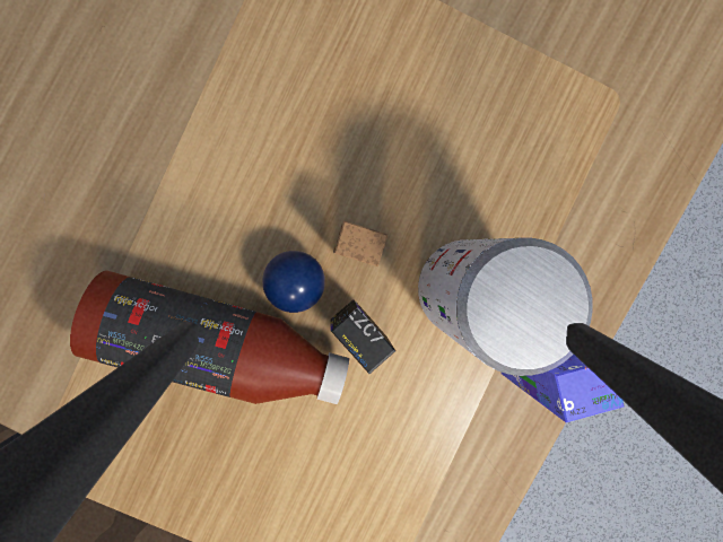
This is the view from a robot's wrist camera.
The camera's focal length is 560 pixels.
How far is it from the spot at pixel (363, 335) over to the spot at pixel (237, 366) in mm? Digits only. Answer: 74
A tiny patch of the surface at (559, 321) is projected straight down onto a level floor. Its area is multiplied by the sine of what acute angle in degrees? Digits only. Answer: 90
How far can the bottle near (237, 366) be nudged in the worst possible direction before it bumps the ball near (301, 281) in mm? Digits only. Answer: 5
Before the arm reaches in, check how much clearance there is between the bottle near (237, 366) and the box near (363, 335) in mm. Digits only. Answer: 5
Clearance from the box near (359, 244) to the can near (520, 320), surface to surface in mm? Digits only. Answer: 33
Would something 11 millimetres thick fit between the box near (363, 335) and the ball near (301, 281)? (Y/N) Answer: Y
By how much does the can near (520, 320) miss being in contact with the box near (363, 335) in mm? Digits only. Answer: 30
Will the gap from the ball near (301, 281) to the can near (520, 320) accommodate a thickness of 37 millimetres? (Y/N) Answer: Y
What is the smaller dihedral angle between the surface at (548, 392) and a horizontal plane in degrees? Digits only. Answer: 90
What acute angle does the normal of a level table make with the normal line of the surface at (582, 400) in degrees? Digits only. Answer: 0
